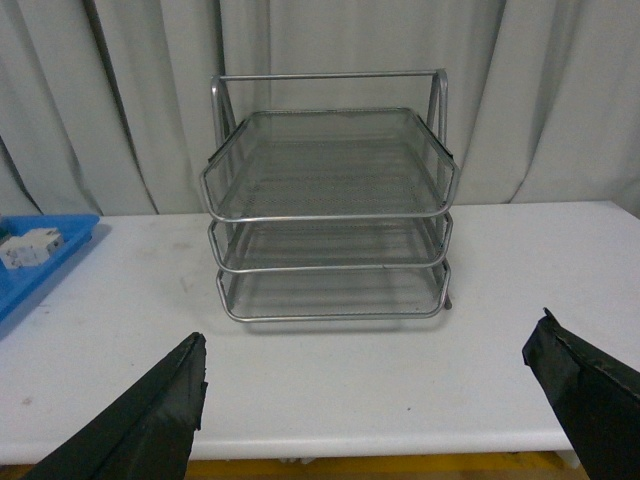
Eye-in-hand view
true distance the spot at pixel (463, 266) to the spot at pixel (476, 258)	3.2 centimeters
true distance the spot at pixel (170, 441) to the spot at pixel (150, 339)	44.7 centimeters
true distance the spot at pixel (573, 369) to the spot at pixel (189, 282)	55.4 centimeters
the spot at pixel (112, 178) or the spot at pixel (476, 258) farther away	the spot at pixel (112, 178)
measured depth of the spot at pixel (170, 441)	8.1 centimeters
